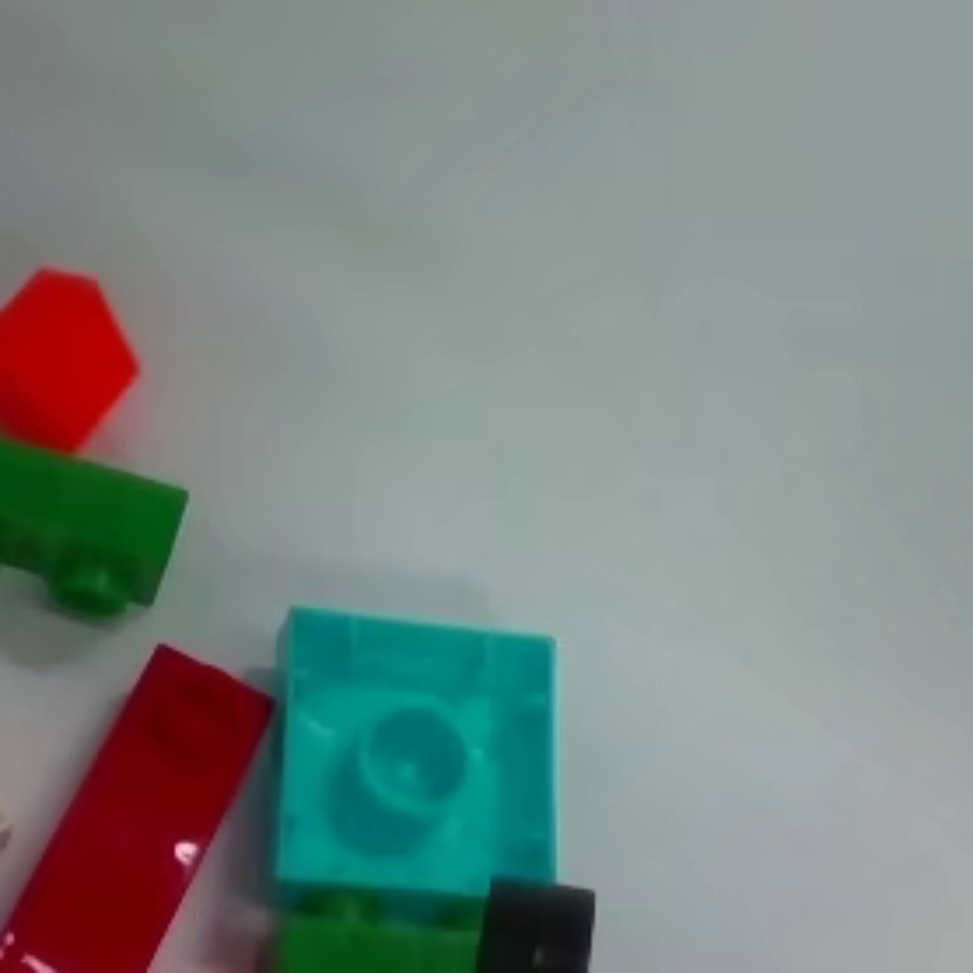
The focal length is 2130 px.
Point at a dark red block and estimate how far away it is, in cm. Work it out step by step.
Pixel: (78, 943)
Endpoints: (45, 848), (174, 913)
Size in the image = √((174 − 45)² + (913 − 848)²) = 144 px
Physical size ≈ 1.5 cm
Distance from the camera = focal length × physical size ÷ size in the image = 2130 × 1.5 ÷ 144 = 22.2 cm
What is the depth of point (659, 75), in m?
0.31
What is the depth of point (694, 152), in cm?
30.1
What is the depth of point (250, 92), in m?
0.29
